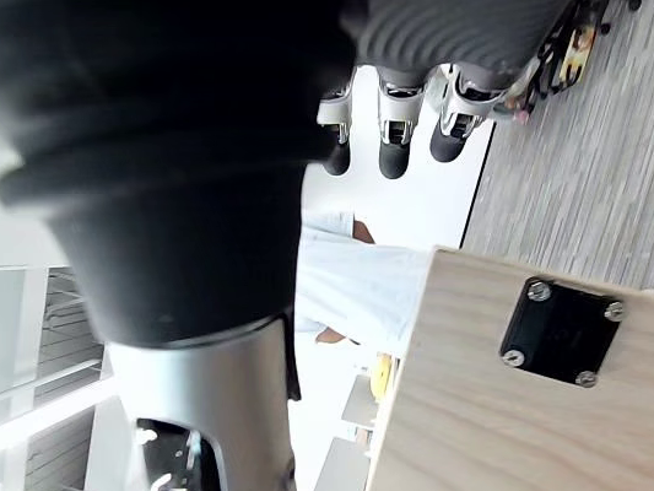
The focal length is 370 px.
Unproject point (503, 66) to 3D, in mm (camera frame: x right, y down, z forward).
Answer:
(46, -46, 98)

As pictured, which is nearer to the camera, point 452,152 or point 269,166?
point 269,166

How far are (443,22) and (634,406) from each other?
0.125 m

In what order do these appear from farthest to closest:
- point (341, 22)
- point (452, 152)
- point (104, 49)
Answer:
point (452, 152)
point (341, 22)
point (104, 49)

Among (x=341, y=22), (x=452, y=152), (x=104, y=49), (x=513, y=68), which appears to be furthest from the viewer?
(x=452, y=152)

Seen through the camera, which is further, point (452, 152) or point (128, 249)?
point (452, 152)

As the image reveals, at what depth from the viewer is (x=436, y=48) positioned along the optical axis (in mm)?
94

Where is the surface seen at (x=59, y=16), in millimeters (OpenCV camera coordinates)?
(-34, -29, 49)

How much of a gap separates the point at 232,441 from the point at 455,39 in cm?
10.4

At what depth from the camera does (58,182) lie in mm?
63

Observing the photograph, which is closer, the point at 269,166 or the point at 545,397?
the point at 269,166

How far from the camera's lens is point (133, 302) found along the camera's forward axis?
0.211 feet

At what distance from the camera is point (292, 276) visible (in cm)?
7.4

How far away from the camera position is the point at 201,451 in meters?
0.068

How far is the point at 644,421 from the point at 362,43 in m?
0.139

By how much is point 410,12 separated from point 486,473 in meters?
0.136

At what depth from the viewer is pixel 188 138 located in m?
0.049

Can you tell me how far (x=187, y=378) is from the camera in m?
0.063

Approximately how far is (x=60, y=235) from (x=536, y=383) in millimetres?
134

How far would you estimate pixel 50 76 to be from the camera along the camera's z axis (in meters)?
0.054

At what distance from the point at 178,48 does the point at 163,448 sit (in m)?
0.069

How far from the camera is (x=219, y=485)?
0.071 meters

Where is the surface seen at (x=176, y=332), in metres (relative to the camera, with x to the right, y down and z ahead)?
(-0.024, 0.014, 0.060)
